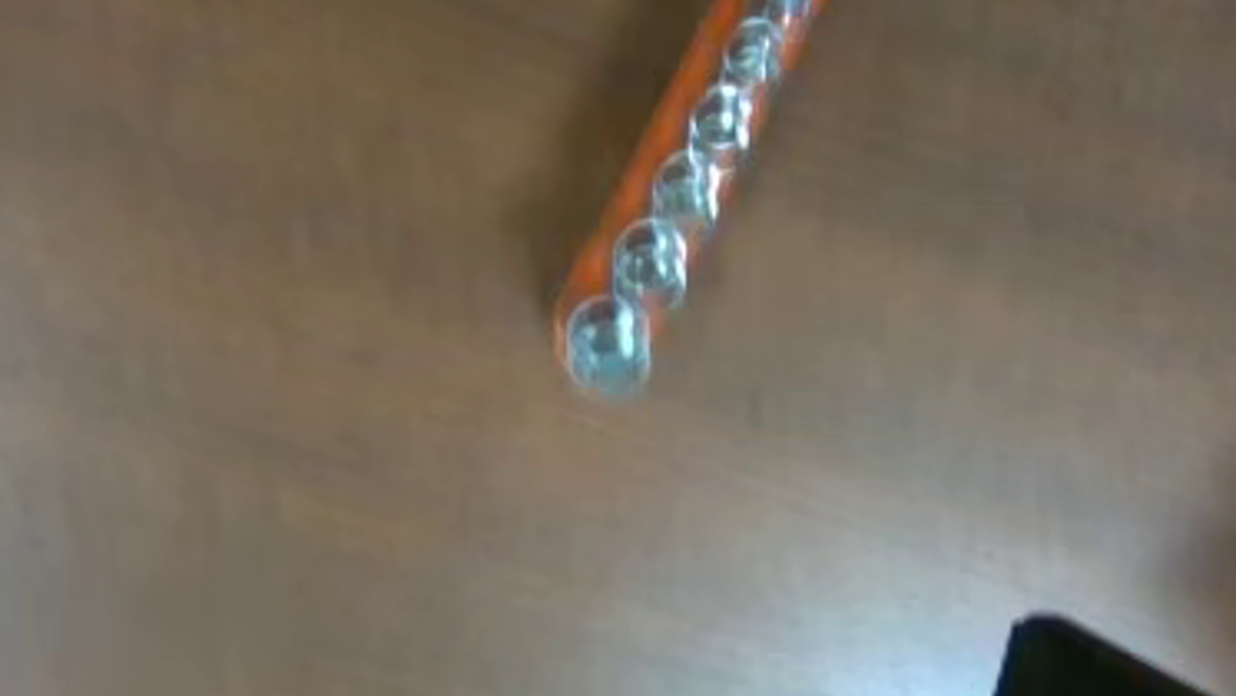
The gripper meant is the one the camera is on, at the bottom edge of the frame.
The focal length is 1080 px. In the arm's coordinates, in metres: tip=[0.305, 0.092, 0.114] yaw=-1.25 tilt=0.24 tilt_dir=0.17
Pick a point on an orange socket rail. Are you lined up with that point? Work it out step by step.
Orange socket rail: pixel (621, 293)
Spot straight below the gripper: (470, 328)
Gap right in the image ≈ 0.027 m
Gap up in the image ≈ 0.011 m
Image right, in the arm's axes = (cos(yaw), sin(yaw)) = (cos(-1.25), sin(-1.25)) = (0.315, -0.949)
Image up, in the arm's axes = (-sin(yaw), cos(yaw)) = (0.949, 0.315)
Move = gap right · image right + gap up · image up = 0.027 · (0.315, -0.949) + 0.011 · (0.949, 0.315) = (0.019, -0.022) m
Goal = tip + move = (0.305, 0.092) + (0.019, -0.022) = (0.324, 0.070) m
Length of the move = √(0.019² + (-0.022)²) = 0.029 m
Lined up (within 0.02 m)? 0.029 ≥ 0.02, so no
